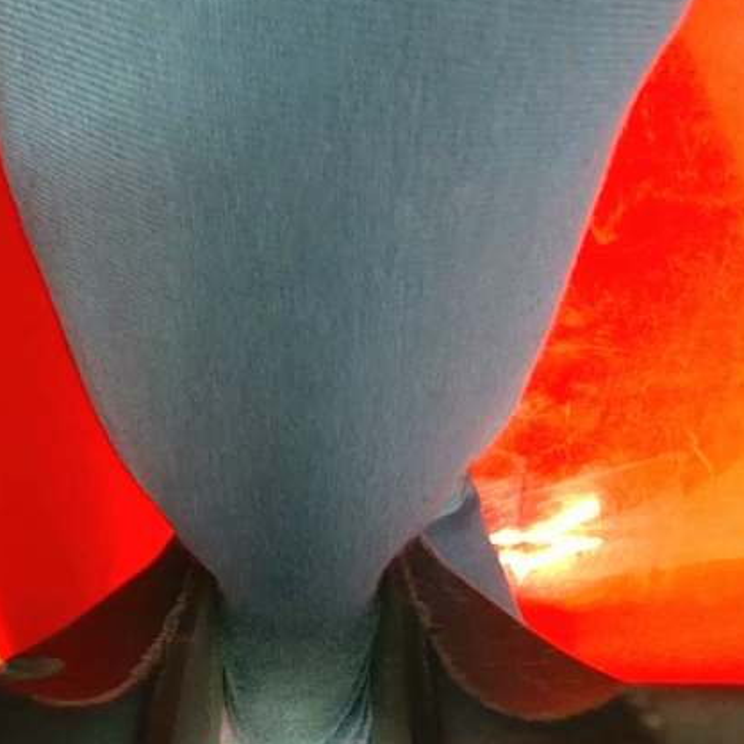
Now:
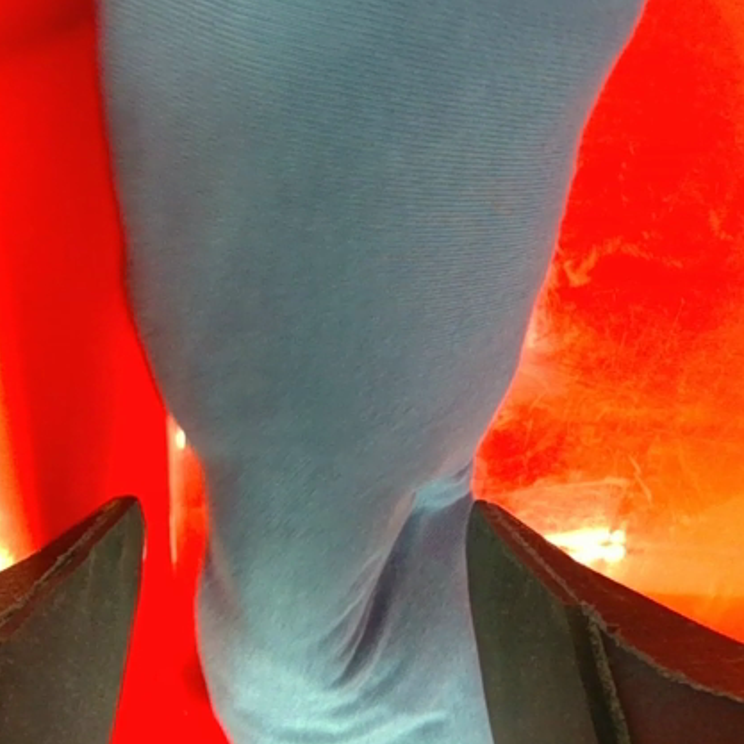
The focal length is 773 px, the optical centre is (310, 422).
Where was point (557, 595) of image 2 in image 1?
on the gripper
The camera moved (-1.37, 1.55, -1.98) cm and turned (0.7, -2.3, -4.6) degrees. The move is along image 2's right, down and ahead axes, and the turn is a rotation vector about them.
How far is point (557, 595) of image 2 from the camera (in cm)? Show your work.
Match in image 1: it moves with the camera, so can't triangulate
Depth by eye ≈ 9.6 cm
